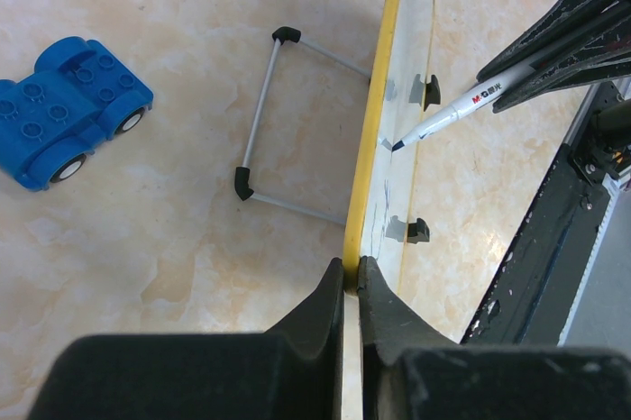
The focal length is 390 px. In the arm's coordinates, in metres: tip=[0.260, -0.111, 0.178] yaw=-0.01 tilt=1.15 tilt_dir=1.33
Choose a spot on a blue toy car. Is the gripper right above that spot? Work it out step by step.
Blue toy car: at (40, 121)
Where the gripper would land: (252, 284)
Gap right in the picture ≈ -0.134 m
Gap up in the picture ≈ 0.084 m
Picture right, in the arm's axes = (cos(yaw), sin(yaw)) = (cos(-0.01), sin(-0.01)) = (1.000, -0.010)
Picture up, in the arm's axes = (-sin(yaw), cos(yaw)) = (0.010, 1.000)
Move = gap right × picture right + gap up × picture up = -0.134 × (1.000, -0.010) + 0.084 × (0.010, 1.000) = (-0.133, 0.085) m
Target = tip + move = (0.260, -0.111) + (-0.133, 0.085) = (0.127, -0.026) m
Distance to move = √((-0.133)² + 0.085²) = 0.158 m
Lined up (within 0.02 m)? 0.158 ≥ 0.02, so no
